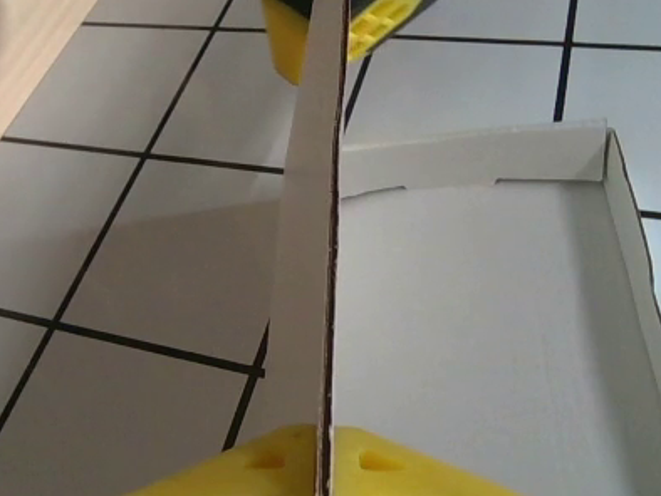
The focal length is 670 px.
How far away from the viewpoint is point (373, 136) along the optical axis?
323 mm

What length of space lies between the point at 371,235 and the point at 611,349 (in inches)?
4.14

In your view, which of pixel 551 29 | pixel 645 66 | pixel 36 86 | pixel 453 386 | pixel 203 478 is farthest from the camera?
pixel 36 86

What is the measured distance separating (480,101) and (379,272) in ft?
0.35

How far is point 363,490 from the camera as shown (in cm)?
7.1

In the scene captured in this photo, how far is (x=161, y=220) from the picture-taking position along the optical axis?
318 mm

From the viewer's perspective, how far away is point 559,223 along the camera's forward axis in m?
0.28

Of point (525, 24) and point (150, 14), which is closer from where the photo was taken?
point (525, 24)

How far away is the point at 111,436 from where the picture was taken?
0.26 meters

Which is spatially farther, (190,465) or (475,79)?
(475,79)

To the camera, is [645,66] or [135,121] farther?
[135,121]

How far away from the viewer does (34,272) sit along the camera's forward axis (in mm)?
314

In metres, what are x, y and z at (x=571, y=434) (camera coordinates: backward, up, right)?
(-0.233, -0.064, 0.083)

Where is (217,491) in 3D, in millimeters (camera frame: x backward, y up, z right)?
(-73, -27, -12)

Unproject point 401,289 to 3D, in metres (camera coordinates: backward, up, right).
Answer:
(-0.275, -0.017, 0.029)

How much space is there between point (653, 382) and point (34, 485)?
0.23 metres

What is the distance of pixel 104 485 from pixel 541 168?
219mm

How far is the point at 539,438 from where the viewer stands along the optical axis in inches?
9.22

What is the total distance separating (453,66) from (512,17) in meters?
0.05

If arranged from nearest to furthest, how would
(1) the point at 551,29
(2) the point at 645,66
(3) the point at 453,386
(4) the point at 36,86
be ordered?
(3) the point at 453,386
(2) the point at 645,66
(1) the point at 551,29
(4) the point at 36,86

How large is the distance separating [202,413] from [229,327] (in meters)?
0.04

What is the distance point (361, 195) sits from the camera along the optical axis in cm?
30.5

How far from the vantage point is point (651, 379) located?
0.24 meters
